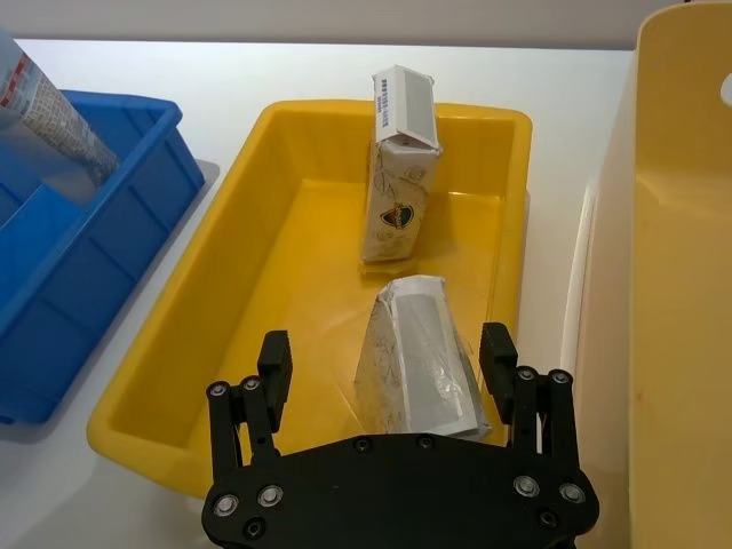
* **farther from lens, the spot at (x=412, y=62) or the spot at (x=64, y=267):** the spot at (x=412, y=62)
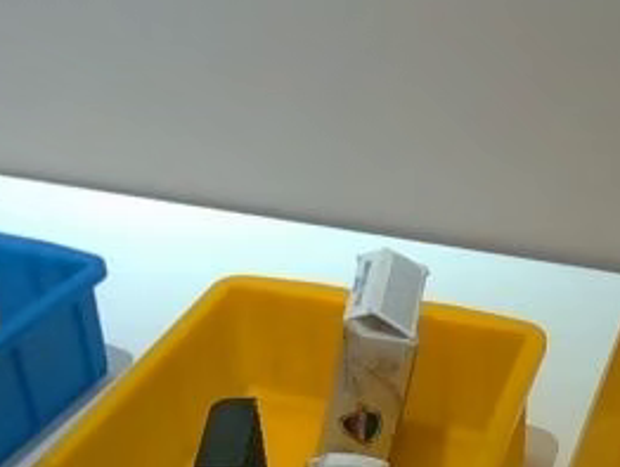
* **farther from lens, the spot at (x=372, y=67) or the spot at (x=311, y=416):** the spot at (x=372, y=67)
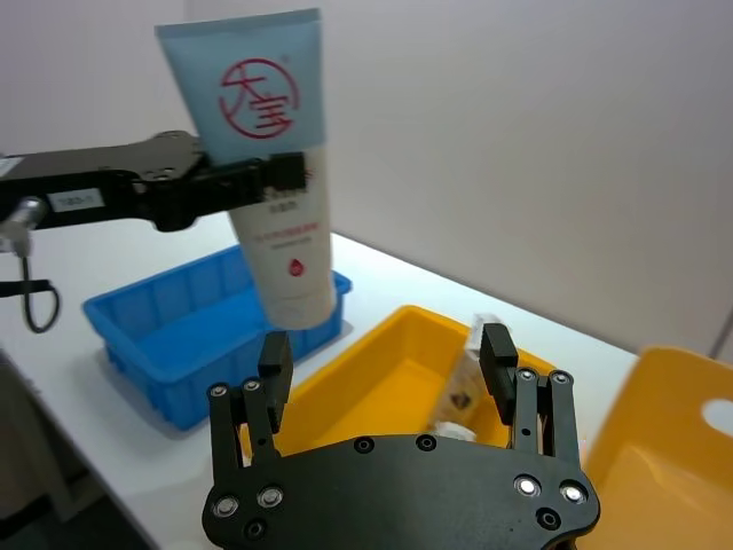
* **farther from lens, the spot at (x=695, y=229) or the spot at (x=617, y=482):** the spot at (x=695, y=229)
